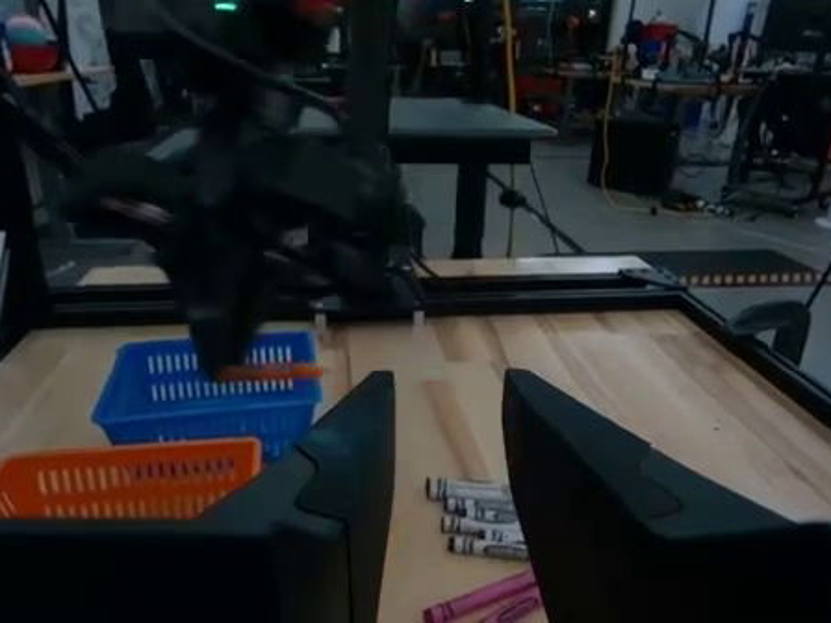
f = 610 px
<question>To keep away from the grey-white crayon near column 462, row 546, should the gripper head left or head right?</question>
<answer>left</answer>
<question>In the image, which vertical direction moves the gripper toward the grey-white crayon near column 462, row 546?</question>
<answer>down</answer>
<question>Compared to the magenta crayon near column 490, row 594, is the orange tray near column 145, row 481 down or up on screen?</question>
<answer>up</answer>
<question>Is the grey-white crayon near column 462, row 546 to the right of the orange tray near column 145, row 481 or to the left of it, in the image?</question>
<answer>right</answer>
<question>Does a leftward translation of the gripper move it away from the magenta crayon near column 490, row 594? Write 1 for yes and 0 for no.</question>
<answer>1</answer>
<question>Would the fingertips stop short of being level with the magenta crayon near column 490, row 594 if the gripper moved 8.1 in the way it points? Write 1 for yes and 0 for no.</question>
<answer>0</answer>
